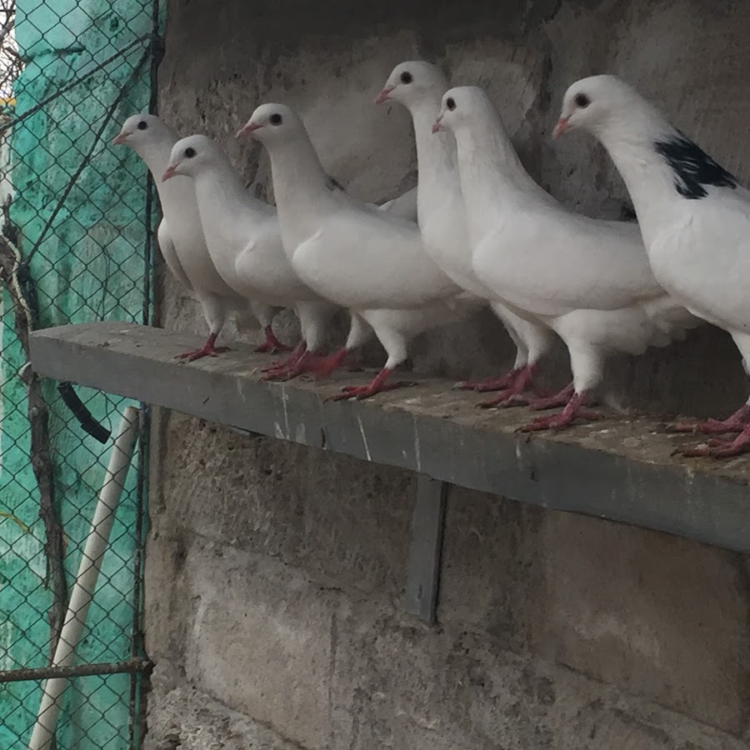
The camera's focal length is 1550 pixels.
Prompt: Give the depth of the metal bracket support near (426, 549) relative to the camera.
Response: 4.4 feet.

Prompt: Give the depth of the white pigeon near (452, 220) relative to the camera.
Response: 3.6 feet.

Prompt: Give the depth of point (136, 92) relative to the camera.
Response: 5.7 feet.

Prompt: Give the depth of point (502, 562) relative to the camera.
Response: 4.3 feet.

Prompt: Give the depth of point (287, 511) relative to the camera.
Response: 5.0 feet.

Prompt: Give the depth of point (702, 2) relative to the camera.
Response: 3.6 feet.

